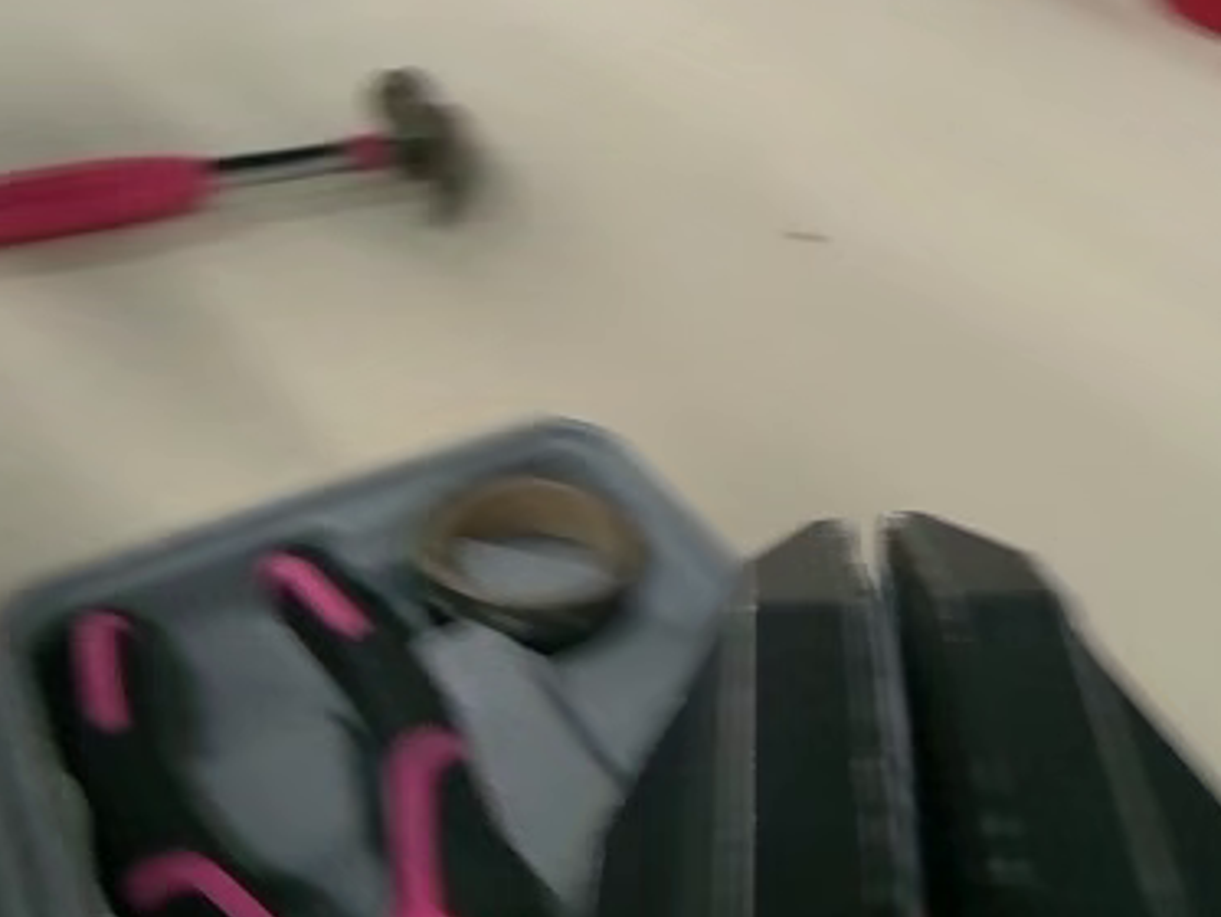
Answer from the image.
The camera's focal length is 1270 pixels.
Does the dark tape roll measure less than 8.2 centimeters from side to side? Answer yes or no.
yes
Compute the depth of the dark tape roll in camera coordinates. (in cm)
23.6 centimeters or so.
